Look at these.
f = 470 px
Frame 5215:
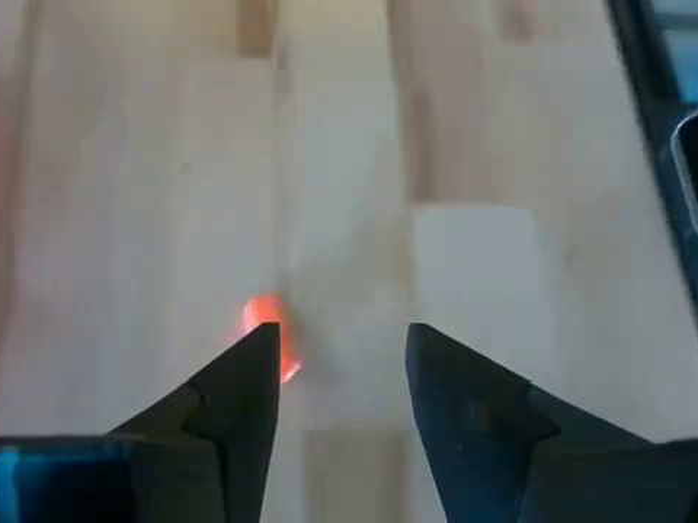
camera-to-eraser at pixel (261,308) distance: 140 millimetres
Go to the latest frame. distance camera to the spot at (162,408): 63 millimetres
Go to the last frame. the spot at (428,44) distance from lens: 182 millimetres
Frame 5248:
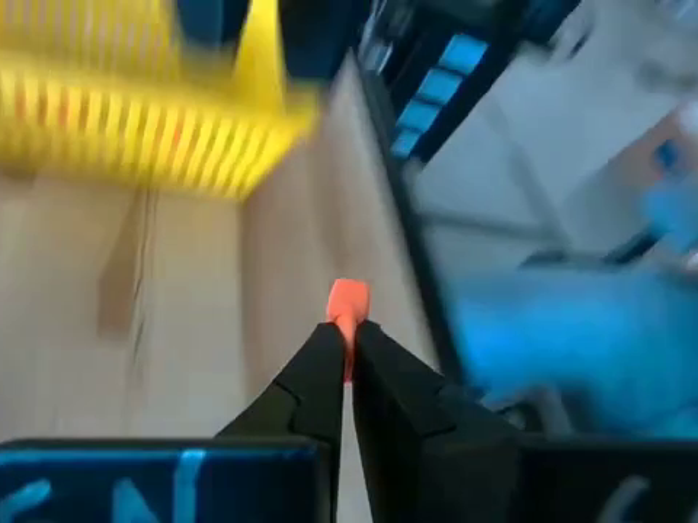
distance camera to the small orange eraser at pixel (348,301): 104 millimetres
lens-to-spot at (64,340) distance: 157 millimetres
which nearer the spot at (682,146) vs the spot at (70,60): The spot at (70,60)
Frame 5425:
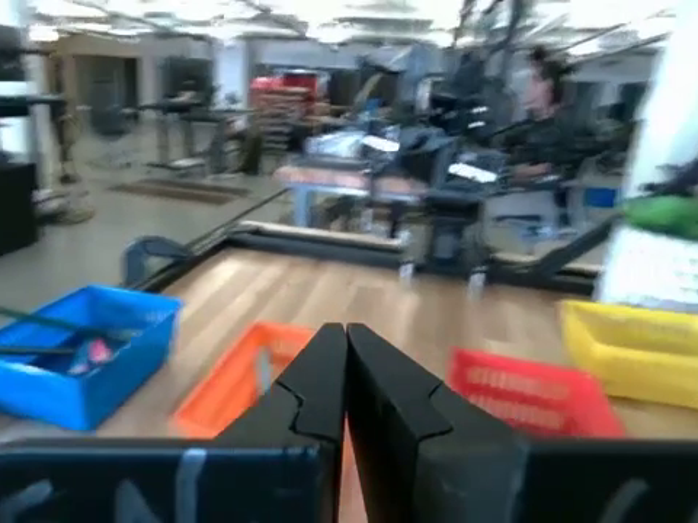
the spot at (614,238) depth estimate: 653 millimetres
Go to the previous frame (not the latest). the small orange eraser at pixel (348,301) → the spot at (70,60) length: 224 millimetres
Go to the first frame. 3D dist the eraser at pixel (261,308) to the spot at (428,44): 119 millimetres
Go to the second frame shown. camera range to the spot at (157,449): 33 millimetres
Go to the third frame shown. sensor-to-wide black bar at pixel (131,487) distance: 33 millimetres
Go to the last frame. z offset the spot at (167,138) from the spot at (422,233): 3755 millimetres
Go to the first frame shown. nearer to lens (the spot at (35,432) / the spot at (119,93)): The spot at (35,432)
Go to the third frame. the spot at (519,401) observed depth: 405 millimetres
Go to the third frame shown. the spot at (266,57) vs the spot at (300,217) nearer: The spot at (300,217)
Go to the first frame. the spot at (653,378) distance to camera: 157 millimetres
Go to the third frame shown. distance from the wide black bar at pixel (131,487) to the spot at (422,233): 840 millimetres
